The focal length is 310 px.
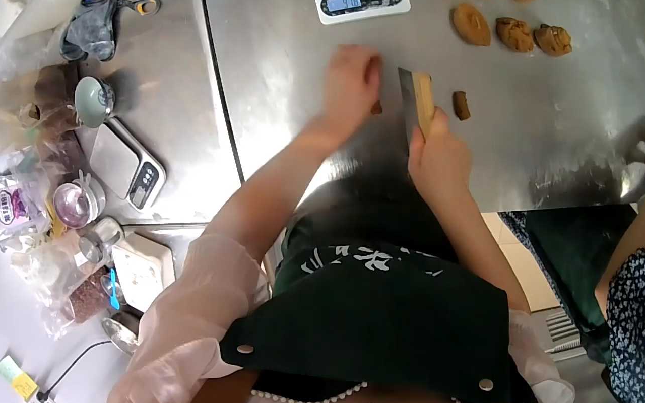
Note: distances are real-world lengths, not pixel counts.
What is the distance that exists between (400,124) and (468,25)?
0.648 feet

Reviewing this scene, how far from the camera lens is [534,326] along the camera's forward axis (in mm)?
1340

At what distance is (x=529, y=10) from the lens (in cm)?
32.8

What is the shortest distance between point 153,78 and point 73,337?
0.957 m

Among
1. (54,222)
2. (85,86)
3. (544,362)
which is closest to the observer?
(544,362)

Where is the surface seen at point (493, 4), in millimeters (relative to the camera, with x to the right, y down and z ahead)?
(264, -303, 349)

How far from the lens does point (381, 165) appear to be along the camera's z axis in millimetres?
513

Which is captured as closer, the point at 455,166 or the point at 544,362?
the point at 544,362

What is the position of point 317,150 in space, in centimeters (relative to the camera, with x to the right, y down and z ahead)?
(-0.6, -6.1, 37.1)

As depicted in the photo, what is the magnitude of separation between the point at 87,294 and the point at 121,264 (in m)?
0.242

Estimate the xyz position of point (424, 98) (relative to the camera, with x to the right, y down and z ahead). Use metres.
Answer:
(0.121, -0.122, 0.340)

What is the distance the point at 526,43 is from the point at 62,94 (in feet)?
2.783

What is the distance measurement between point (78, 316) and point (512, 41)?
1.181 metres

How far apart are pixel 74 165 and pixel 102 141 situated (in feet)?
0.434

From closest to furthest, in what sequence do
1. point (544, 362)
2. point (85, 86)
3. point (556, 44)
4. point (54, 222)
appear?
point (544, 362) → point (556, 44) → point (85, 86) → point (54, 222)

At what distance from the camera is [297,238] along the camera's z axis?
51.4 centimetres

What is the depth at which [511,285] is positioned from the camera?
31.9cm

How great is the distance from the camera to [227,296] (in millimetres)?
261

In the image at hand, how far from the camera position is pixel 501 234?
1.343 m

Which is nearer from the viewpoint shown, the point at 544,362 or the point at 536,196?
the point at 544,362

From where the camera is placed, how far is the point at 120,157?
557mm

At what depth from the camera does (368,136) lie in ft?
1.655
